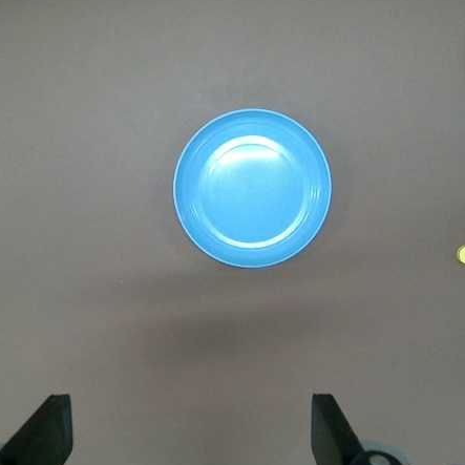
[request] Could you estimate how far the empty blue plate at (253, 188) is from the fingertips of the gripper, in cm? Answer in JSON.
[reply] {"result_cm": 39.5}
